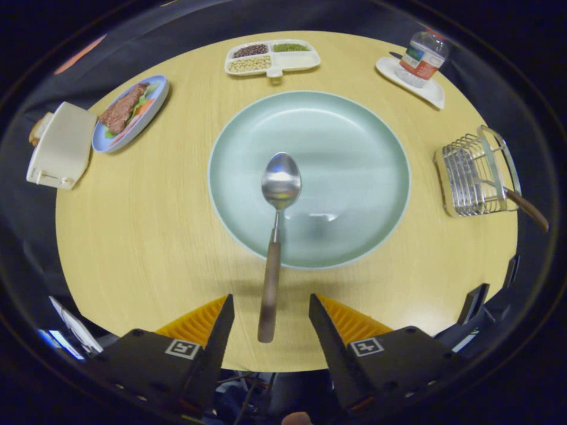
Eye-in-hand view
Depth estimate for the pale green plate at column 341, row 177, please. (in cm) 18.8 centimetres
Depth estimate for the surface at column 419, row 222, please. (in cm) 17.6 centimetres
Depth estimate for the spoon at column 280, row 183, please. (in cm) 18.2 centimetres
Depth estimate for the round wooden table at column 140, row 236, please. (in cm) 20.4 centimetres
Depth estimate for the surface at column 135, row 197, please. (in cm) 21.3 centimetres
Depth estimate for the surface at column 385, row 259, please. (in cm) 17.5 centimetres
